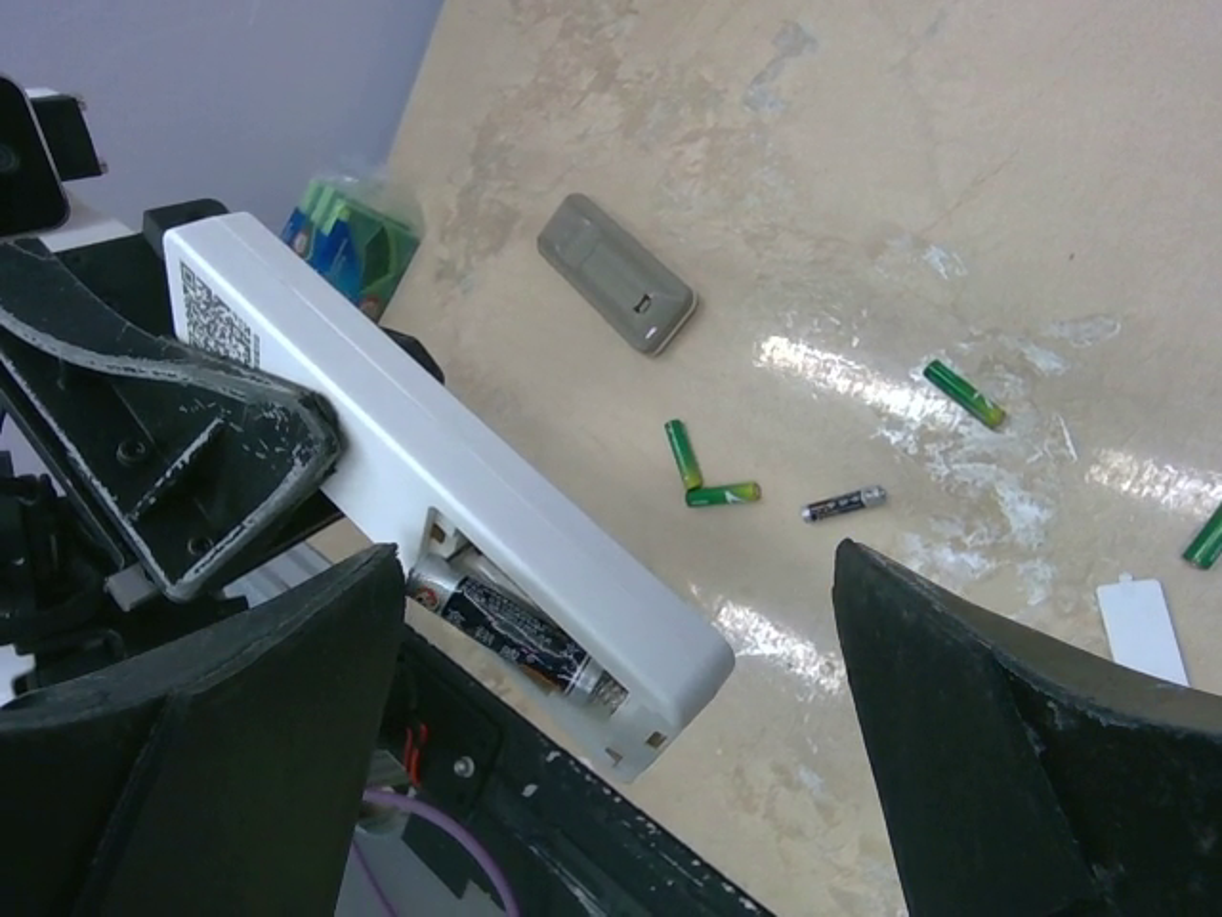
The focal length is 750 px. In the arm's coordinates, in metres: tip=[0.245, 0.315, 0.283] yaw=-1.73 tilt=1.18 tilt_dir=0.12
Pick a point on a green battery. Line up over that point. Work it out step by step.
Green battery: pixel (940, 373)
Spot straight below the gripper: (619, 560)
Gap right in the image ≈ 0.017 m
Gap up in the image ≈ 0.113 m
Image right, in the arm's axes = (cos(yaw), sin(yaw)) = (cos(-1.73), sin(-1.73)) = (-0.159, -0.987)
Image up, in the arm's axes = (-sin(yaw), cos(yaw)) = (0.987, -0.159)
Move = gap right * image right + gap up * image up = 0.017 * (-0.159, -0.987) + 0.113 * (0.987, -0.159) = (0.109, -0.035) m
New position = tip + move = (0.245, 0.315) + (0.109, -0.035) = (0.354, 0.280) m
Length of the move = sqrt(0.109^2 + (-0.035)^2) = 0.114 m
Lined up to begin with (within 0.02 m)? 0.114 >= 0.02, so no
